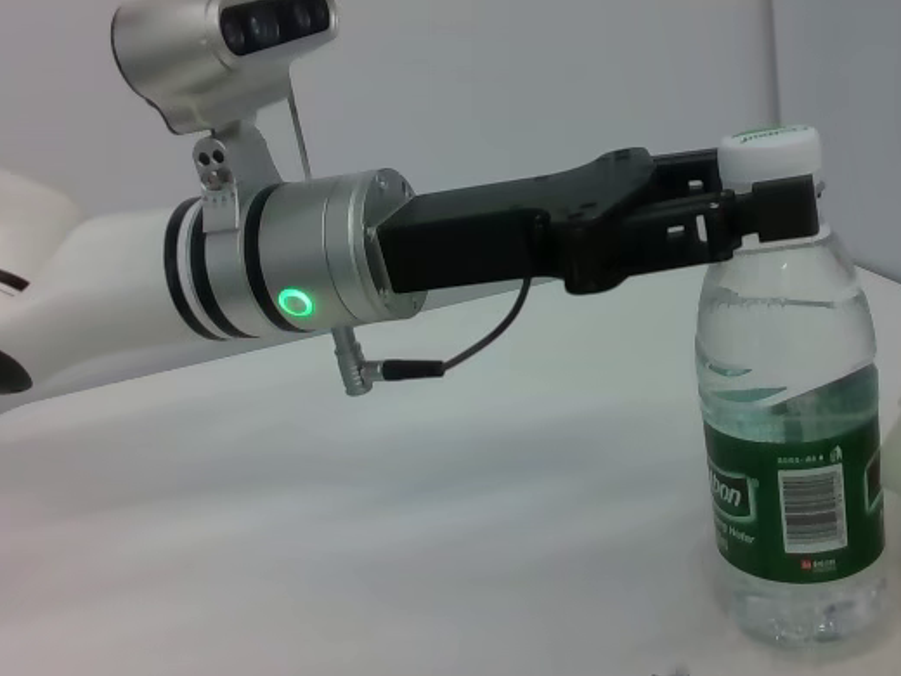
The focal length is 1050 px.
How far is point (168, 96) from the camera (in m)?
0.358
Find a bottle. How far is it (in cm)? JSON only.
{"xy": [784, 344], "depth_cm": 33.3}
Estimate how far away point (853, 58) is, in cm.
70.0
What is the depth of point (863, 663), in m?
0.367
